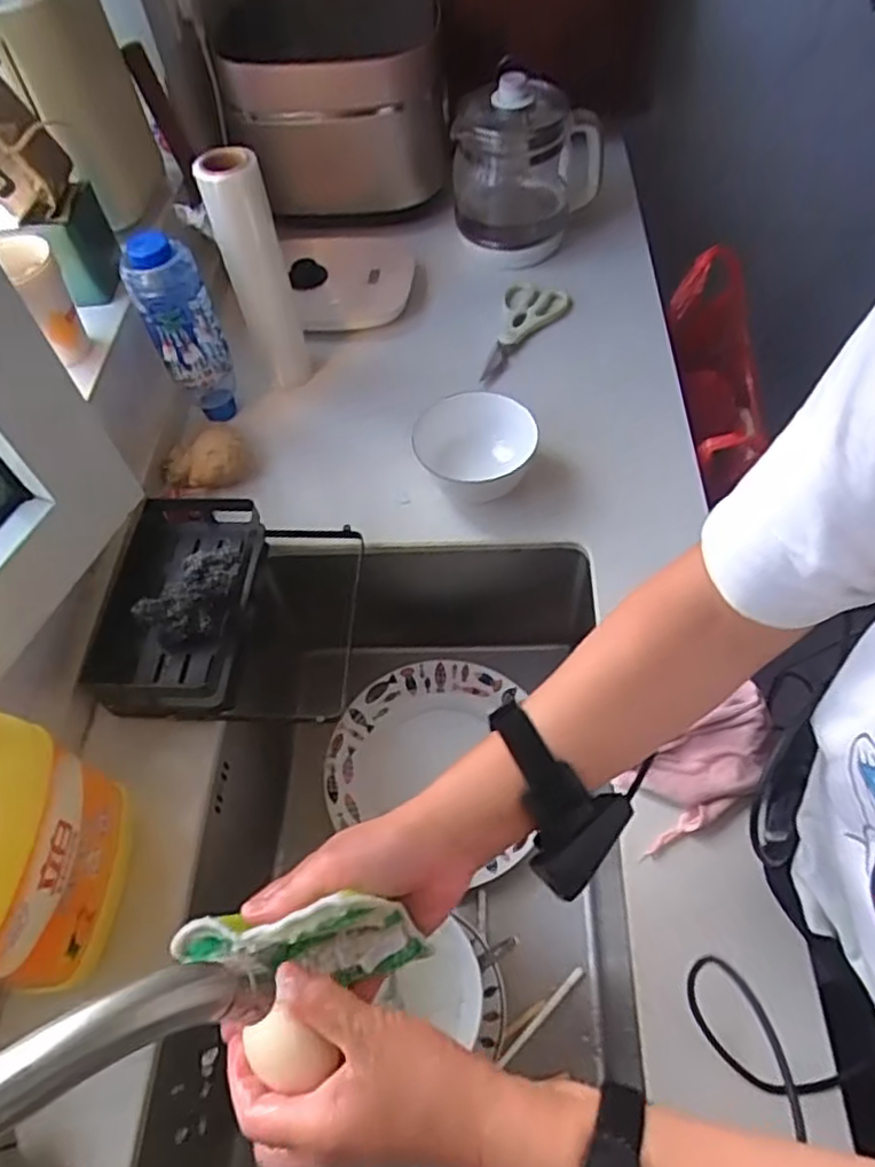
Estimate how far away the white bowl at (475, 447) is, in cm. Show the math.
Endpoints: (411, 443), (538, 443)
Actual size: about 13.4 cm
Size in the image = 538 - 411 = 127 px
Focal length: about 720 px
Distance = focal length * actual size / size in the image = 720 * 13.4 / 127 = 76.0 cm
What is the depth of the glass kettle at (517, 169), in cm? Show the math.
Endpoints: (521, 71), (521, 268)
Actual size: about 26.0 cm
Size in the image = 268 - 71 = 197 px
Distance = focal length * actual size / size in the image = 720 * 26.0 / 197 = 95.0 cm
